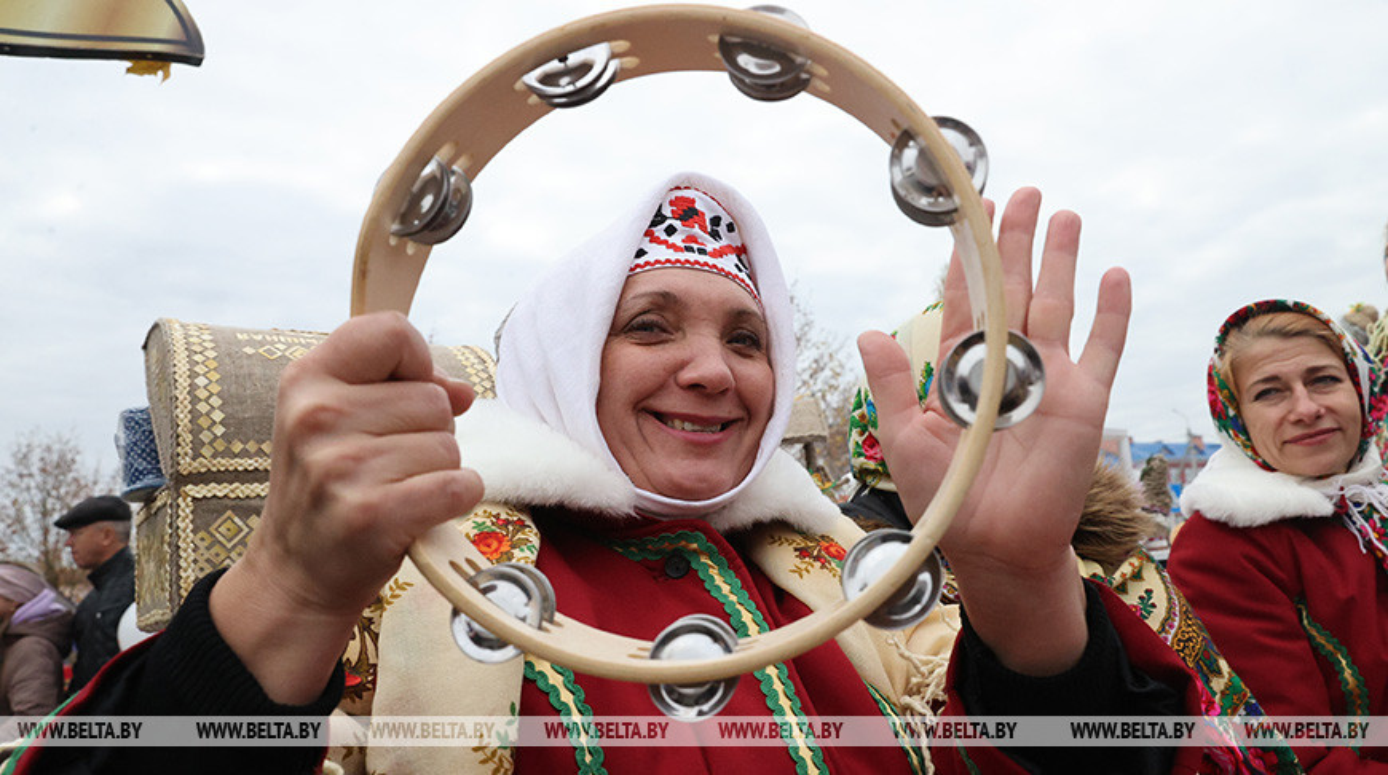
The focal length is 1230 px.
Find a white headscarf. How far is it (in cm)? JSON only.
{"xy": [586, 319], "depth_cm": 93.3}
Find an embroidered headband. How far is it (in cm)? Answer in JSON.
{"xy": [694, 239], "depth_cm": 96.4}
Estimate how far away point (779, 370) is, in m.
0.998
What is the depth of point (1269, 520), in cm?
141.3
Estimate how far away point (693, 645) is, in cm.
68.0
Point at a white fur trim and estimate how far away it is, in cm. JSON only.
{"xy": [607, 490], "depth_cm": 88.3}
